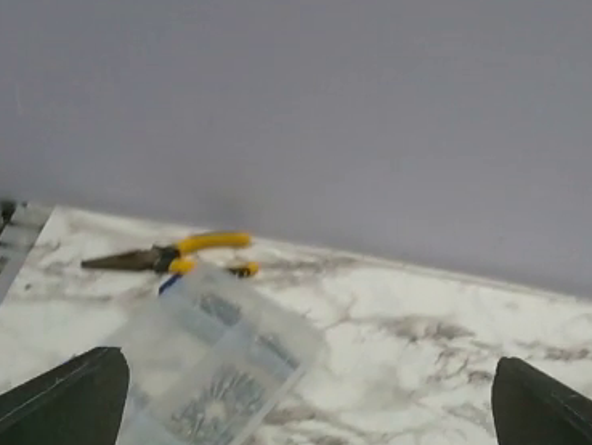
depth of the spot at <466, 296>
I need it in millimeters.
About 648 mm from the camera.

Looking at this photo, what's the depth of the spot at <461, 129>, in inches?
22.1 in from the camera.

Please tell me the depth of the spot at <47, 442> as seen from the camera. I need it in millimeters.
I'd estimate 108 mm.

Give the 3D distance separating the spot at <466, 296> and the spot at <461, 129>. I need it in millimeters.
That's roughly 184 mm.

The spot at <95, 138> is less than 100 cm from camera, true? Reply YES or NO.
YES.

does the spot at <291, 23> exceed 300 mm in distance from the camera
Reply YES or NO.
YES.

